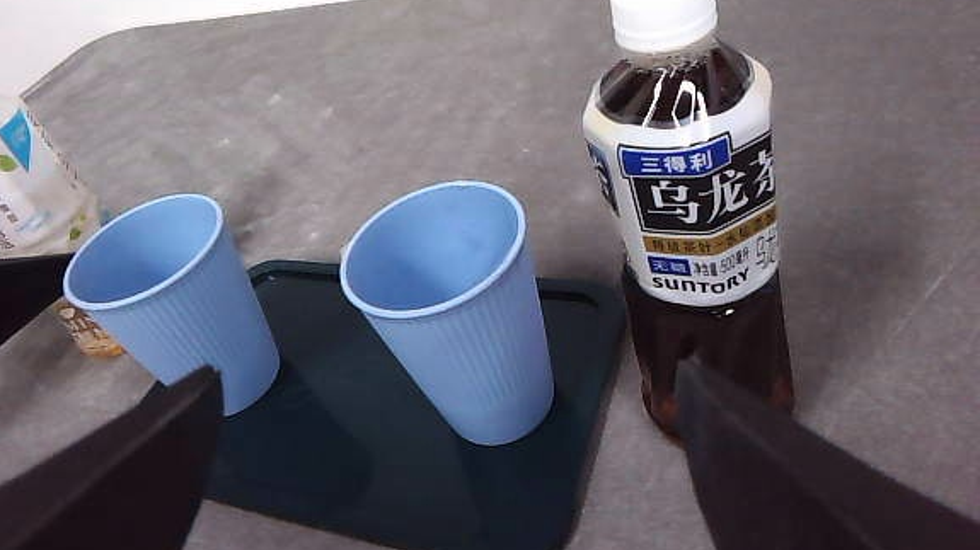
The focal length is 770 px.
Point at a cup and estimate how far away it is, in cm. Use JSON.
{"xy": [140, 269], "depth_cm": 42.4}
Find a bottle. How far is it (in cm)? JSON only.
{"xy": [679, 116], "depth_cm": 23.2}
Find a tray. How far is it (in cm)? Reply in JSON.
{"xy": [341, 452], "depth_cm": 39.0}
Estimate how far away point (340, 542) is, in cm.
35.5
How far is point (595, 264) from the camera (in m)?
0.441
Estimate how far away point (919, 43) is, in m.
0.502
